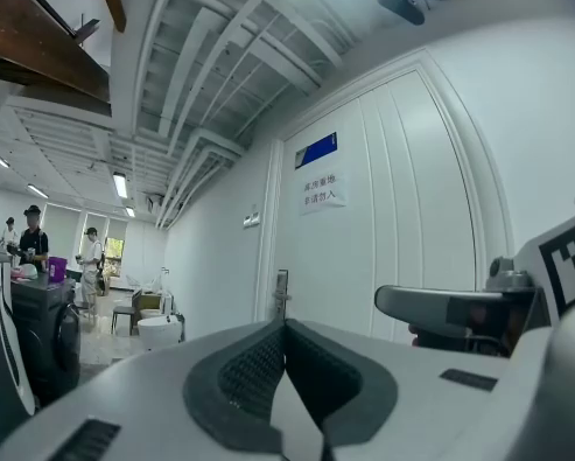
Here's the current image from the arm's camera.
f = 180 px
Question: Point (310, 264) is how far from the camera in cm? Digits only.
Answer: 78.1

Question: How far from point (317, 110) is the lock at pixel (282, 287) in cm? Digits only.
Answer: 101.9

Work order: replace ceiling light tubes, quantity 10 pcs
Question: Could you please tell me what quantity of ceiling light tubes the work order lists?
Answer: The work order lists 10 pcs.

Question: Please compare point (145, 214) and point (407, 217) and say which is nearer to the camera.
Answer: point (407, 217)

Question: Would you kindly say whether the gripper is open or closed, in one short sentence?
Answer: The gripper's fingers appear to be closed, meeting at their tips.

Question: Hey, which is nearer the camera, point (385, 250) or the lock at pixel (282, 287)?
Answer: point (385, 250)

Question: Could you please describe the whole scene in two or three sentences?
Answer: The view looks across a bright indoor room with white walls, a ceiling of exposed white pipes and beams, and a white door with a blue sign and a paper notice on it. On the left, a few people wearing caps stand in the background near a dark front-loading machine with a purple container on top. Dark gripper fingers and pale robot parts fill the foreground.

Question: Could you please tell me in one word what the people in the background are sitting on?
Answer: Nothing

